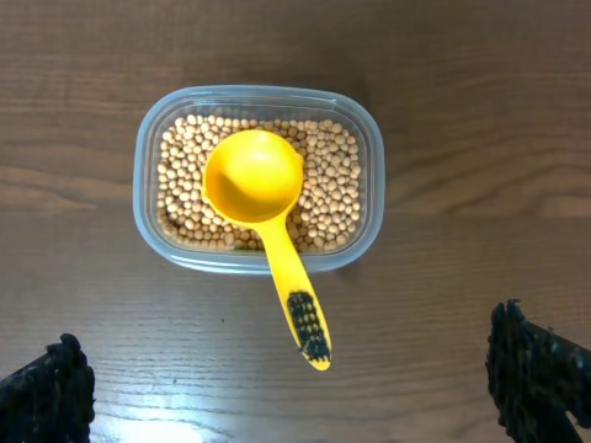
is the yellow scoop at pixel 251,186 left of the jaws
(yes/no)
yes
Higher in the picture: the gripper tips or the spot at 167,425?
the gripper tips
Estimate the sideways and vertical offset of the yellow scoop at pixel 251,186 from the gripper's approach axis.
left 0.016 m; down 0.021 m
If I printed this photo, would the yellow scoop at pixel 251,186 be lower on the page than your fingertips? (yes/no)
no
